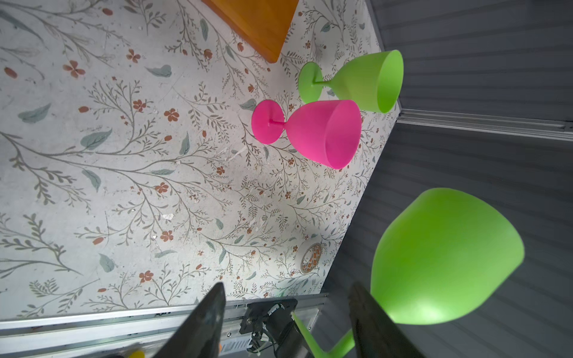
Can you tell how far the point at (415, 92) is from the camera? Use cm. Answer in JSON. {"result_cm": 70.8}
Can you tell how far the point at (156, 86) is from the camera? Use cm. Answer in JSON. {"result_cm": 25.0}
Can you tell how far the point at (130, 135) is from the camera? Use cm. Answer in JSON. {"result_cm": 24.6}
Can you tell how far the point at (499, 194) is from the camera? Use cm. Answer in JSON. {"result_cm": 58.5}
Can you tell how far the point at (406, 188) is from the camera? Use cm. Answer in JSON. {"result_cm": 74.0}
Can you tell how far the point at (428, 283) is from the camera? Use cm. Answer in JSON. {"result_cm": 14.4}
